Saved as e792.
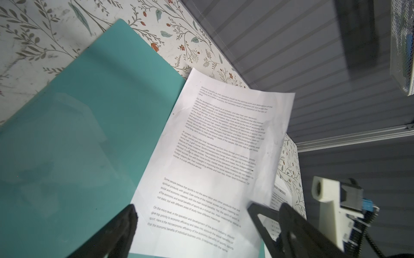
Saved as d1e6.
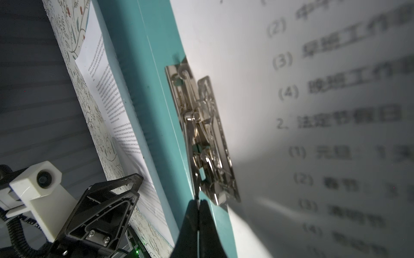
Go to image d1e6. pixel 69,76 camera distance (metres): 0.500
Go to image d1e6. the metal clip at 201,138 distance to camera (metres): 0.089
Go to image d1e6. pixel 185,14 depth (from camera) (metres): 0.070
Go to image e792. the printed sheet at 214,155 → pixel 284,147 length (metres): 0.519
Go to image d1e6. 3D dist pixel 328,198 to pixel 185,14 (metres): 0.094
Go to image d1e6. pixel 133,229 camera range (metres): 0.454
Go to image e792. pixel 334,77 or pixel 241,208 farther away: pixel 334,77
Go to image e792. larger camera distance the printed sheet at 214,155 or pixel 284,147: pixel 284,147
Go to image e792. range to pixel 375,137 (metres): 0.657
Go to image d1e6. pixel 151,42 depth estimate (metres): 0.094
